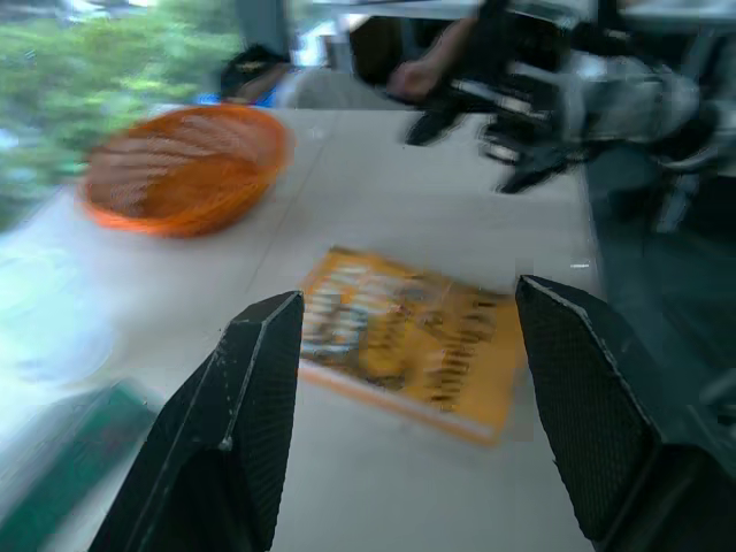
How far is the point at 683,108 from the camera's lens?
1.126 feet

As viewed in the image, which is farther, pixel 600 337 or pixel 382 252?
pixel 382 252

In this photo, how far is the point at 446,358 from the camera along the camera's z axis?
37.9 centimetres

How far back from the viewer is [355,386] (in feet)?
1.211

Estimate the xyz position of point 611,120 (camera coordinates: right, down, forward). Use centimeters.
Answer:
(18.2, -11.8, 33.6)

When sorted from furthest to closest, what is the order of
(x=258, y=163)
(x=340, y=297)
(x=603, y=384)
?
1. (x=258, y=163)
2. (x=340, y=297)
3. (x=603, y=384)

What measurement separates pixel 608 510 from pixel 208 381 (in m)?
0.062

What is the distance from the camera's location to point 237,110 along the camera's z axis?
651mm

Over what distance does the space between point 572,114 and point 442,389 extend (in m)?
0.222

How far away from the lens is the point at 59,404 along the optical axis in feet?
1.250

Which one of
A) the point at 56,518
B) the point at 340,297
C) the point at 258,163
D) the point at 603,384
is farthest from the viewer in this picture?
the point at 258,163

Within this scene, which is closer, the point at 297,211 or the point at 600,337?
the point at 600,337

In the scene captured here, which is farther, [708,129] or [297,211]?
[297,211]

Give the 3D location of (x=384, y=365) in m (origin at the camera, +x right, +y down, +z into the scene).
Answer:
(0.014, 0.073, 0.377)

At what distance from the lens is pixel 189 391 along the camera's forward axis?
65 mm

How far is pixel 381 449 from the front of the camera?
0.341 m

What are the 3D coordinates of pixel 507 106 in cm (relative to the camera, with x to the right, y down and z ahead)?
(9.6, -11.8, 31.0)

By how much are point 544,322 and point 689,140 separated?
374 mm

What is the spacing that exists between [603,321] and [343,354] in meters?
0.326

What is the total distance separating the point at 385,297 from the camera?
432 mm

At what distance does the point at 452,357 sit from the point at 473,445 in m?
0.072

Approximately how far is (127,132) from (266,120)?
194 mm

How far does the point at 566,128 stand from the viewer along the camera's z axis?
0.311 metres
